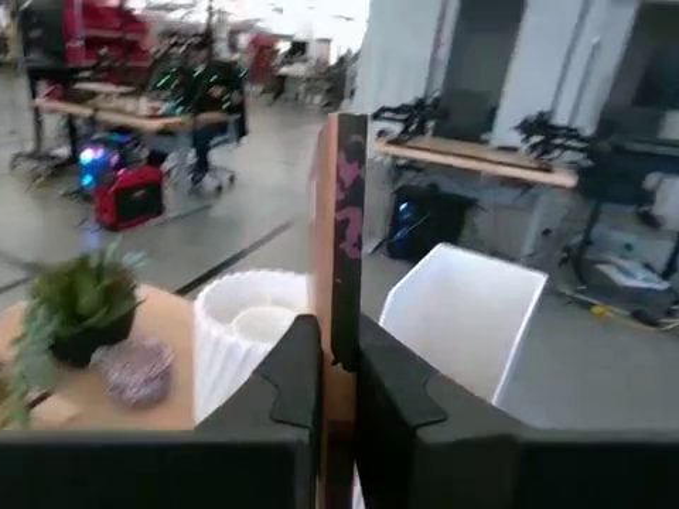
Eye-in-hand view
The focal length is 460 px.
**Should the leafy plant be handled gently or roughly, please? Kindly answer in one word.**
Gently

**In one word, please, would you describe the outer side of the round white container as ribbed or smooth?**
Ribbed

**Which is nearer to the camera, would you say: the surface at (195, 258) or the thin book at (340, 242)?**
thin book at (340, 242)

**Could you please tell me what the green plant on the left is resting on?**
A round wooden table

